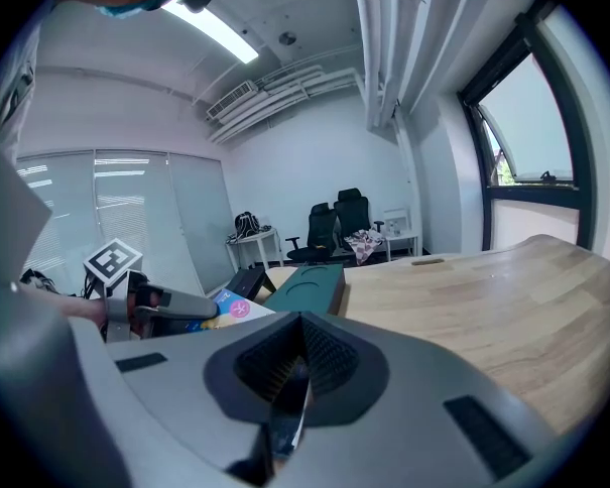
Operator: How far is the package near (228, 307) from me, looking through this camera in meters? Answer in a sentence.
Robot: That's 0.19 m.
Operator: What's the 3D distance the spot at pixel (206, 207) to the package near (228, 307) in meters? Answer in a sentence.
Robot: It comes to 2.78 m.
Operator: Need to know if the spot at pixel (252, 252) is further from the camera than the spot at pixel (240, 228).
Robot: yes
